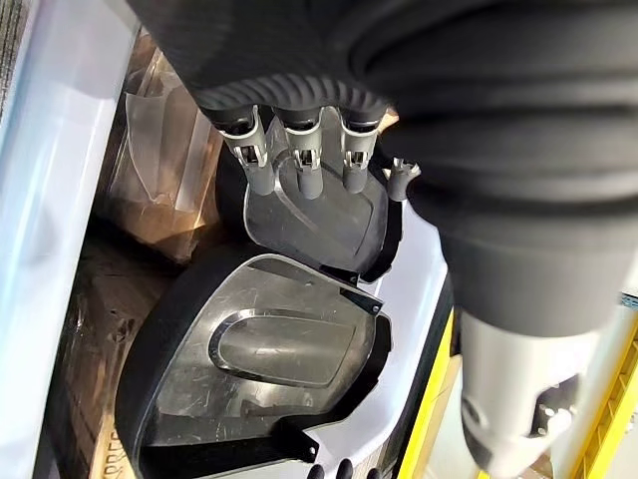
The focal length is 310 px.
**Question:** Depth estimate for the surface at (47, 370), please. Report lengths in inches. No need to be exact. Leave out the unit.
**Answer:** 6

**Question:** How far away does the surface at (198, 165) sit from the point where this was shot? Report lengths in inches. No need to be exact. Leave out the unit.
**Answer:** 9

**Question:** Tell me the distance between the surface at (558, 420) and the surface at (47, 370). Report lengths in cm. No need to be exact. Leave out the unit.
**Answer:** 19

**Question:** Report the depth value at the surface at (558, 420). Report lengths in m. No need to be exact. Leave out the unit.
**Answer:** 0.06

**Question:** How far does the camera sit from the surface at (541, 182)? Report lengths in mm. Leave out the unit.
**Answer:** 46

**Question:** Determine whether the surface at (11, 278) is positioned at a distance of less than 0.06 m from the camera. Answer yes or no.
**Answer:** No

